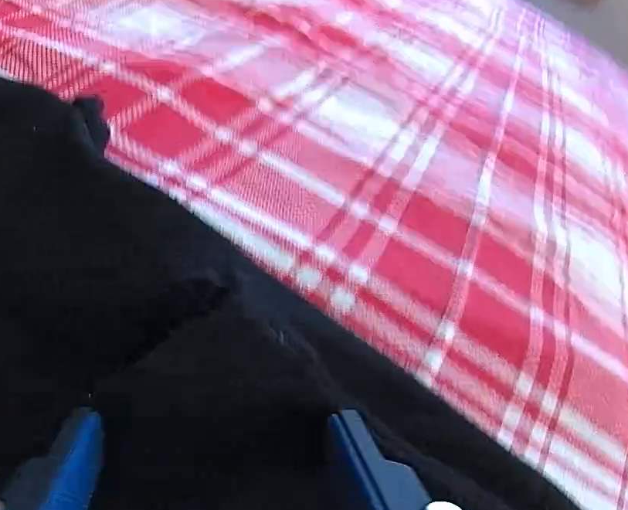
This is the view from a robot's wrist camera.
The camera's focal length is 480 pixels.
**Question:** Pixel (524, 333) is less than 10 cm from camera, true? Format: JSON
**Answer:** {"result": false}

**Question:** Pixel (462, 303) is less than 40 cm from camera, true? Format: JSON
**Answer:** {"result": true}

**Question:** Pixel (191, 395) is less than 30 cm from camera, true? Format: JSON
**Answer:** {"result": true}

